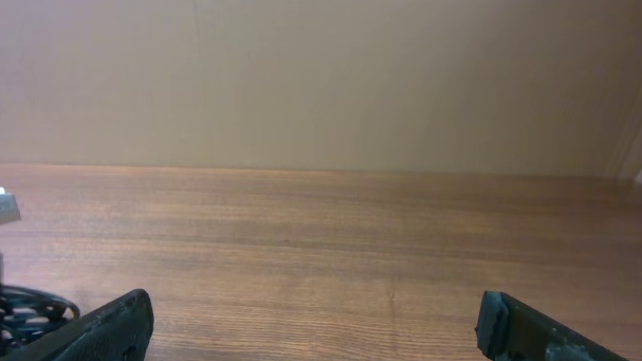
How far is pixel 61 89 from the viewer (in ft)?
1.95

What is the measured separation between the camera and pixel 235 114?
60.1 cm

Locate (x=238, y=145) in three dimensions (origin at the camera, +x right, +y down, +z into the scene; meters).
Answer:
(-0.150, -0.063, 0.626)

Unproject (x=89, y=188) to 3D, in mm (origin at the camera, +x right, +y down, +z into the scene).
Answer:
(-382, 14, 561)

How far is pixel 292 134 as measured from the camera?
0.61m

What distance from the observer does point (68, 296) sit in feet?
1.13

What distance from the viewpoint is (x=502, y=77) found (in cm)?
55.5

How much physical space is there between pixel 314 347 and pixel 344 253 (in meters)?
0.14

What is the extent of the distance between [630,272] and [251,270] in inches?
16.95

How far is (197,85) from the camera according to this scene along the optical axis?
582 millimetres

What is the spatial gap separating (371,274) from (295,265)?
0.09 meters

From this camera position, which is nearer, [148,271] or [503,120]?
[148,271]

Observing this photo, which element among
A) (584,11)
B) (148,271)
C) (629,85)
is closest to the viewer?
(148,271)

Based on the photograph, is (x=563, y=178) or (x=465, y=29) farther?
(x=563, y=178)

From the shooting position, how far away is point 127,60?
569 millimetres

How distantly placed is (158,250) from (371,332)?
27.2cm

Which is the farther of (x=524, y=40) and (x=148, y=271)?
(x=524, y=40)

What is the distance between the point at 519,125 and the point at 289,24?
0.42m

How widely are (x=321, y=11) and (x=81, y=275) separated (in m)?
0.47

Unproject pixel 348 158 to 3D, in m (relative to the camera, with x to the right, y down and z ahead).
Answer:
(0.050, -0.040, 0.628)

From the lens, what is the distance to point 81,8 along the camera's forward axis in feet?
1.76

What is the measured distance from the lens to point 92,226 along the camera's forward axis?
46.4 cm

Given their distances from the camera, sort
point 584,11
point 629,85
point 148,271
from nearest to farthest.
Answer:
point 148,271 → point 584,11 → point 629,85
